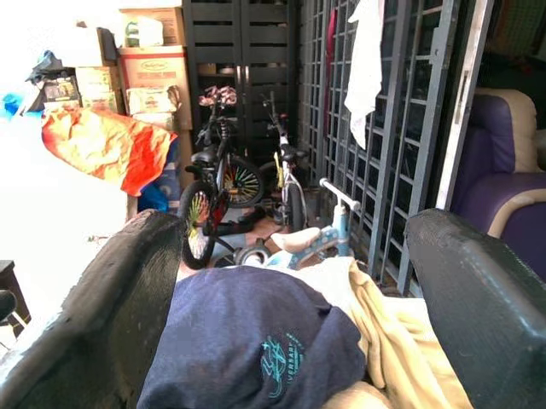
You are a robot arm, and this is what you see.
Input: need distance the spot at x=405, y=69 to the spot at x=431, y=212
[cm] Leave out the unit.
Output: 125.6
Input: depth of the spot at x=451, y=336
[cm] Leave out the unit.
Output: 8.1
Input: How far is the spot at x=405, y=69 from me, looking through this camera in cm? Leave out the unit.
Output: 119.1
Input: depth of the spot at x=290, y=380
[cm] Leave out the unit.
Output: 21.7
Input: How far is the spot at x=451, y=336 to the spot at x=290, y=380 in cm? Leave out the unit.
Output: 16.1
